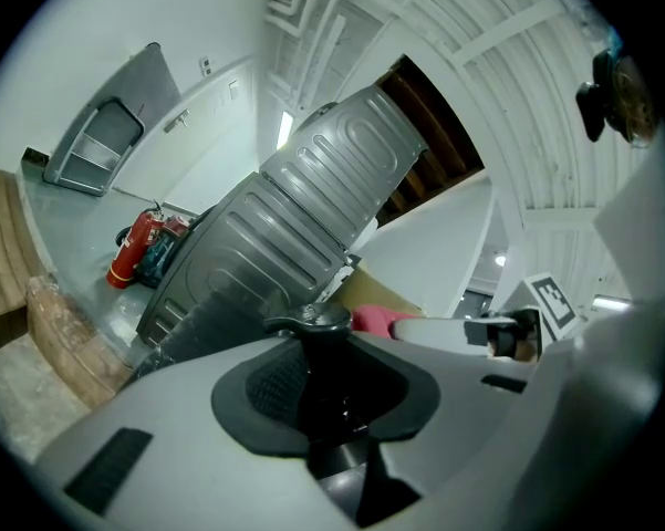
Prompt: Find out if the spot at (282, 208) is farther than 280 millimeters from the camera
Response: yes

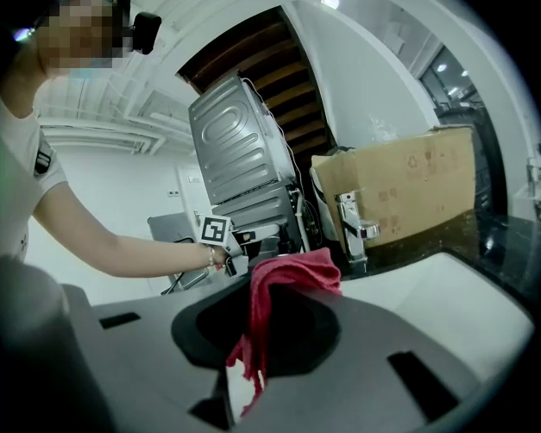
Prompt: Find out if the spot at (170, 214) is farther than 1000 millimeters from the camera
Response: yes

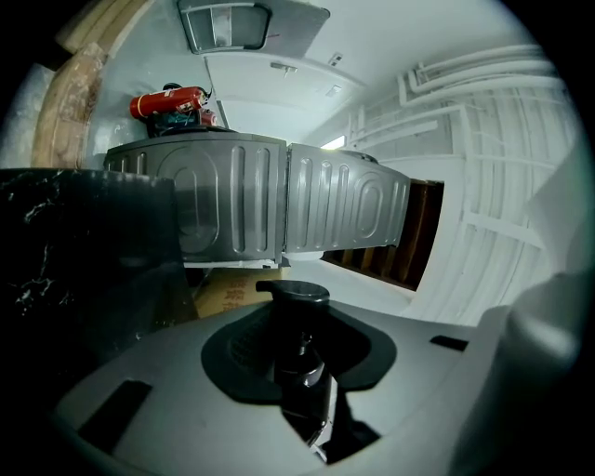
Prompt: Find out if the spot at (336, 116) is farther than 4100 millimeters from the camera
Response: no

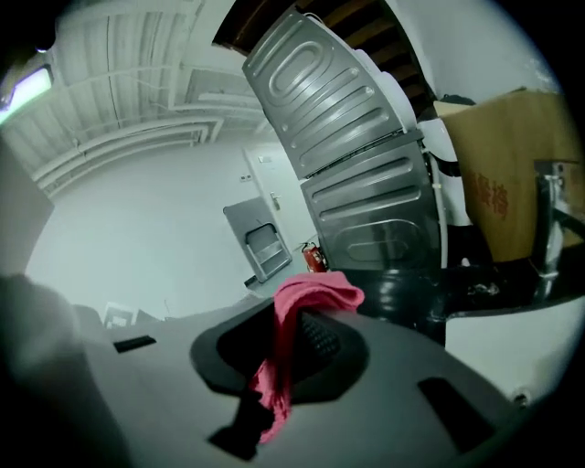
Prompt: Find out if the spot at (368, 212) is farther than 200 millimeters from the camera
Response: yes

